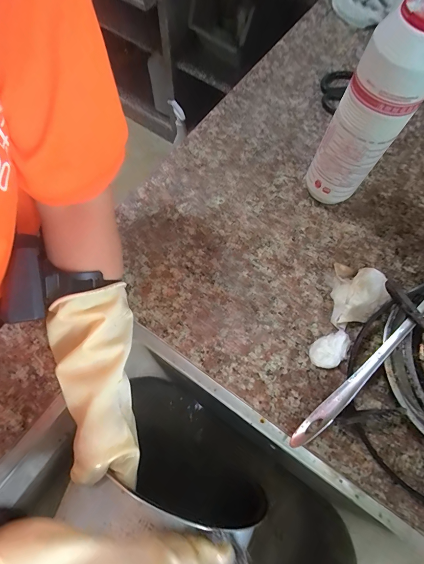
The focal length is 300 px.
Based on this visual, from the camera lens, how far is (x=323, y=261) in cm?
39.3

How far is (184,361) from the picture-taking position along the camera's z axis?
0.345m

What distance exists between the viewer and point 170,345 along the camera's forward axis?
0.350m

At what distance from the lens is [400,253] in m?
0.400

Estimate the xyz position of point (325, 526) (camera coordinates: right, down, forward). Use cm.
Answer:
(12.9, 27.7, 33.8)

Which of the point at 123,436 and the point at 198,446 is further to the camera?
the point at 198,446

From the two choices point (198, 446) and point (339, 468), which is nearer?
point (339, 468)

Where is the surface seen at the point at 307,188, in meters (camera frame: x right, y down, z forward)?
(0.135, -0.132, 0.422)

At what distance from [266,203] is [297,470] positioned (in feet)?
1.087

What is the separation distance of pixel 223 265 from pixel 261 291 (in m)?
0.059

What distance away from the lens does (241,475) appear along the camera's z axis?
387 millimetres

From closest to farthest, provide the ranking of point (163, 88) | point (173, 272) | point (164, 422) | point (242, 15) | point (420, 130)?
point (173, 272) < point (164, 422) < point (420, 130) < point (242, 15) < point (163, 88)

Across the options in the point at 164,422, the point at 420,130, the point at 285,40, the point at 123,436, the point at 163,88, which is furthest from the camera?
the point at 163,88

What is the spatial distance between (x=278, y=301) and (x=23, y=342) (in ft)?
1.005

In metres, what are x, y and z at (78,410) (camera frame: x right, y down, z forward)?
(-0.126, 0.122, 0.283)

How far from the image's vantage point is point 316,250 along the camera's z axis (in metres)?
0.398

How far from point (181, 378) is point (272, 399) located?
107 millimetres

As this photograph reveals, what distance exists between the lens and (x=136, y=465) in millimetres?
297

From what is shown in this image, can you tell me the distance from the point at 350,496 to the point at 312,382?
114mm

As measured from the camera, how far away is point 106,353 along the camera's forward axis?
0.967 ft

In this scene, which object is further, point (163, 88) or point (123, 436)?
point (163, 88)

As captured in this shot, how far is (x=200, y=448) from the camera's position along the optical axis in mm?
409

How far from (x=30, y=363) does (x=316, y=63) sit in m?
0.660
